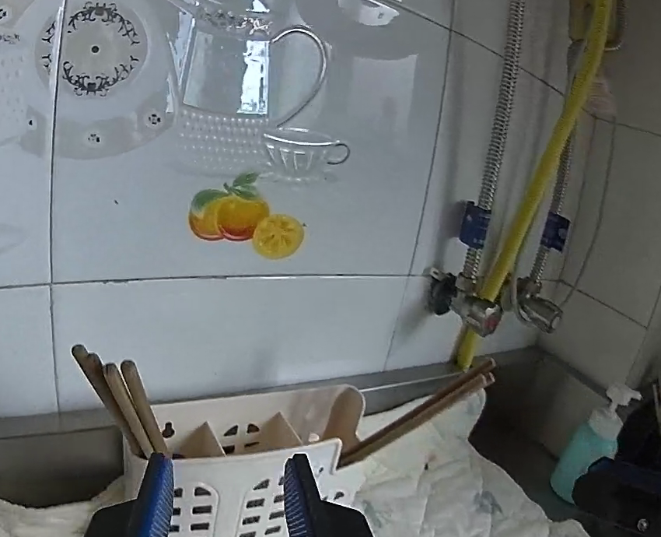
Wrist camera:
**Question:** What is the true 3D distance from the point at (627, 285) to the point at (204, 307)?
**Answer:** The distance is about 22.0 in.

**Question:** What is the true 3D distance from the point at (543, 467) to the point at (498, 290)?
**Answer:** The distance is about 10.9 in.

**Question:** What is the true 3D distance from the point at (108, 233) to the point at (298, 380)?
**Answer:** The distance is about 9.1 in.

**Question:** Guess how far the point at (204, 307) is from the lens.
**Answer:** Roughly 14.5 in from the viewpoint.

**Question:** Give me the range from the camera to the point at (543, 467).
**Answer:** Around 23.6 in.

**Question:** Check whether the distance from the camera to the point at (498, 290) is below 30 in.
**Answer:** Yes

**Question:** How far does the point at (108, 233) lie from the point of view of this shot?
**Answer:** That's 12.1 in.

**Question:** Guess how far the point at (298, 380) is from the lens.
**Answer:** Its depth is about 17.7 in.

